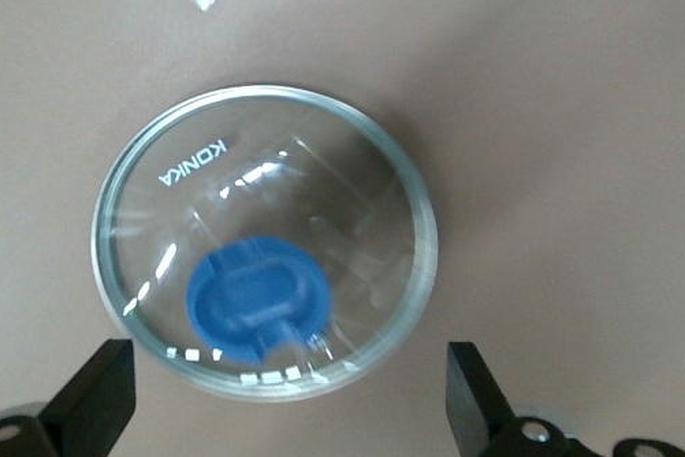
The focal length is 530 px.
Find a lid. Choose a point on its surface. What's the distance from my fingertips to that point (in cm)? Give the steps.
Where the fingertips would meet: at (293, 351), depth: about 16.4 cm
Lid: at (265, 241), depth: about 21.6 cm
Ahead = object depth - fingertip depth = 21.6 - 16.4 = 5.2 cm
Right of the fingertips: about -1.5 cm
Down from the fingertips: about -2.5 cm
Total distance = sqrt(ahead^2 + right^2 + down^2) = sqrt(5.2^2 + (-1.5)^2 + (-2.5)^2) = 6.0 cm
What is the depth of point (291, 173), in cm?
26.1
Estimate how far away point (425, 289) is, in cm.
27.6
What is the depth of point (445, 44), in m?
0.247
